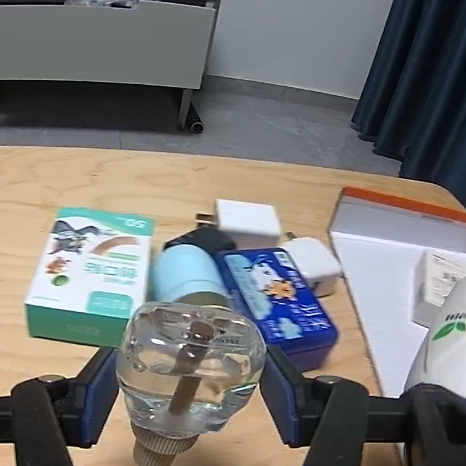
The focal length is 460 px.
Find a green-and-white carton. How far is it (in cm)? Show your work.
Position in the image: (87, 288)
Opposite edges: (37, 269), (146, 284)
Size in pixels = √((146 − 37)² + (284 − 269)²) = 110 px
Real size ≈ 6.7 cm
Distance from the camera = focal length × real size ÷ size in pixels = 460 × 6.7 ÷ 110 = 28.0 cm
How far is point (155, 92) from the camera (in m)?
1.536
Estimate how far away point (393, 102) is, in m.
1.403
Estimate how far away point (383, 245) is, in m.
0.401
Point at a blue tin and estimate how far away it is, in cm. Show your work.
Position in the image: (265, 284)
Opposite edges: (243, 250), (317, 366)
Size in pixels = √((317 − 243)² + (366 − 250)²) = 138 px
Real size ≈ 9.1 cm
Distance from the camera = focal length × real size ÷ size in pixels = 460 × 9.1 ÷ 138 = 30.3 cm
